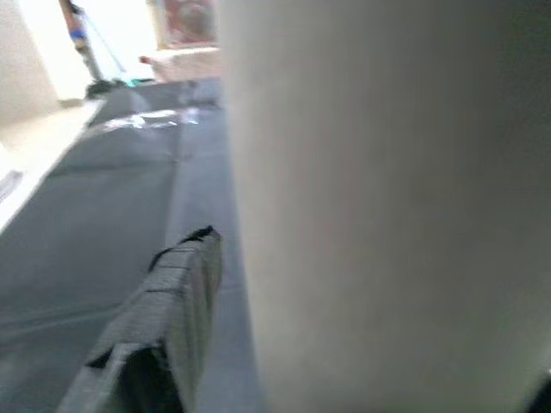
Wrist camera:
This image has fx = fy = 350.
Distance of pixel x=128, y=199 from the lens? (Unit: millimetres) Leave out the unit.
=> 354
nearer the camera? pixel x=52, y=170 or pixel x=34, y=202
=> pixel x=34, y=202
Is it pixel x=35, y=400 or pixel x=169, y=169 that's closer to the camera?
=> pixel x=35, y=400
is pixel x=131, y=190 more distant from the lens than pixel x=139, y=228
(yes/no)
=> Yes
